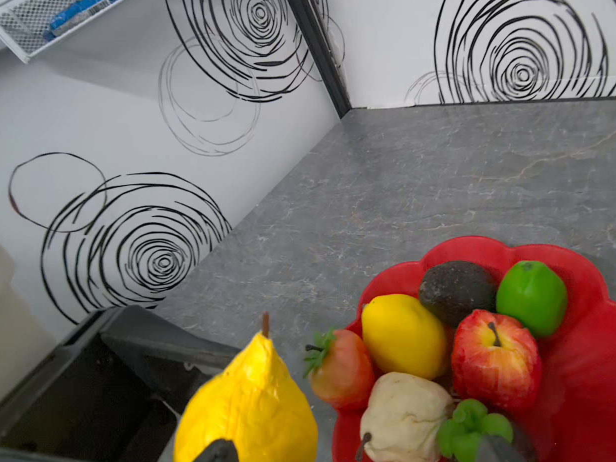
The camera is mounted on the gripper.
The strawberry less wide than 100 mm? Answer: yes
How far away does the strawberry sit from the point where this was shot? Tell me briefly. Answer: Around 262 mm.
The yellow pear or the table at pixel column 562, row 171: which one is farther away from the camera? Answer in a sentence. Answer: My answer is the table.
